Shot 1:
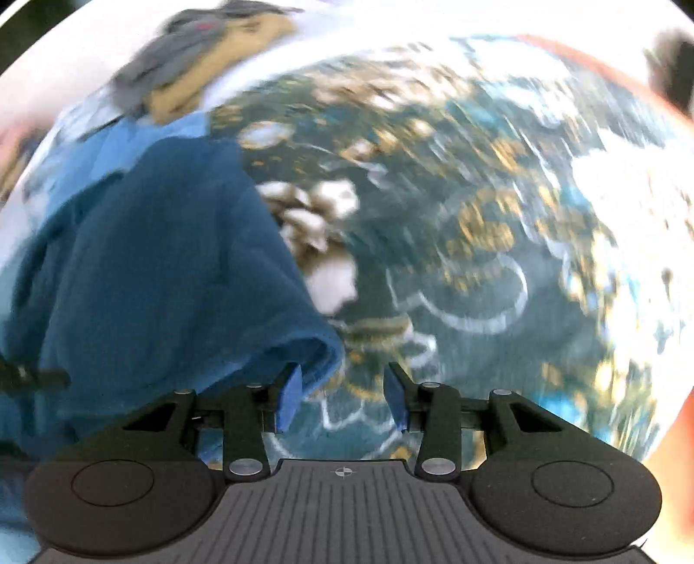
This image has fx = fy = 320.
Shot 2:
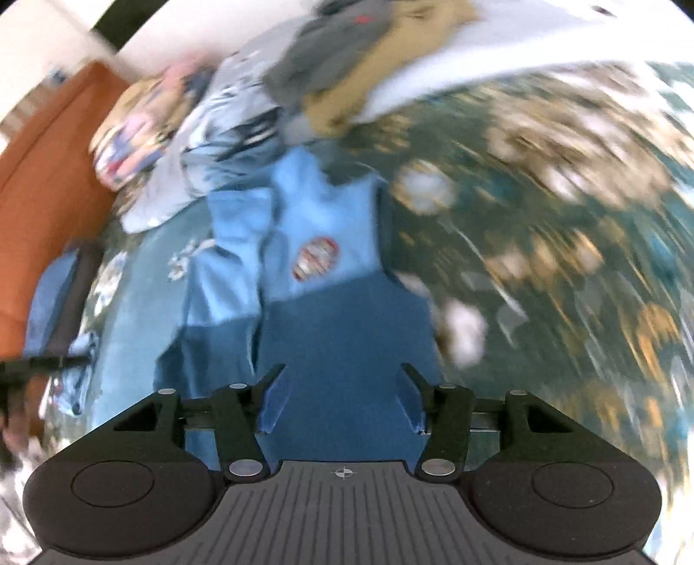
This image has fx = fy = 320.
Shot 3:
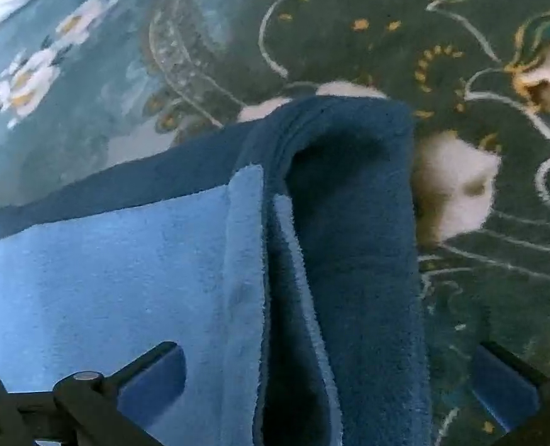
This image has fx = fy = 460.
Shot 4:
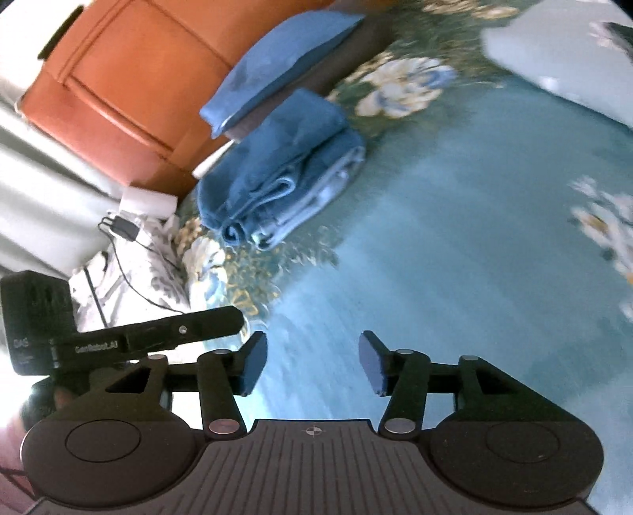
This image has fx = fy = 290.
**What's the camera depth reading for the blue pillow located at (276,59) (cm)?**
From where the picture was taken, the blue pillow located at (276,59) is about 49.9 cm away.

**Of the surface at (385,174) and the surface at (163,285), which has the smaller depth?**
When the surface at (385,174) and the surface at (163,285) are compared by distance to the camera, the closer is the surface at (385,174).

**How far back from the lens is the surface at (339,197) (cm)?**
The distance between the lens and the surface at (339,197) is 42.4 cm.

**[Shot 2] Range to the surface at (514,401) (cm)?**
Seen from the camera, the surface at (514,401) lies at a depth of 8.5 cm.

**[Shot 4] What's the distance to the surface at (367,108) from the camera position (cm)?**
The camera depth at the surface at (367,108) is 47.9 cm.

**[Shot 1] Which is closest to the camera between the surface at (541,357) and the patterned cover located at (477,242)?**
Comparing the surface at (541,357) and the patterned cover located at (477,242), the smaller distance from the camera belongs to the surface at (541,357).

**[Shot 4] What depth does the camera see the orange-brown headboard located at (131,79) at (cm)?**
From where the picture was taken, the orange-brown headboard located at (131,79) is about 49.4 cm away.

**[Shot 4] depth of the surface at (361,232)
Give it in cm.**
The camera depth at the surface at (361,232) is 37.7 cm.

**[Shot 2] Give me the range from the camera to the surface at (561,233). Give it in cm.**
By my estimate, the surface at (561,233) is 24.0 cm from the camera.

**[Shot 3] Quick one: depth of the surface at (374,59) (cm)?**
The distance between the lens and the surface at (374,59) is 23.1 cm.

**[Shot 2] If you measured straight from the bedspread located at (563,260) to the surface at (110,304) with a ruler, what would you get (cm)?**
Taking depth into account, the bedspread located at (563,260) and the surface at (110,304) are 90.6 cm apart.

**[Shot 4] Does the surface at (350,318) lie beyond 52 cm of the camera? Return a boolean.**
False

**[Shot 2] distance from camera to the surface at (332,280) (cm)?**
The depth of the surface at (332,280) is 31.5 cm.

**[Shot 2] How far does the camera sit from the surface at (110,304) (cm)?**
The distance from the camera to the surface at (110,304) is 67.8 cm.

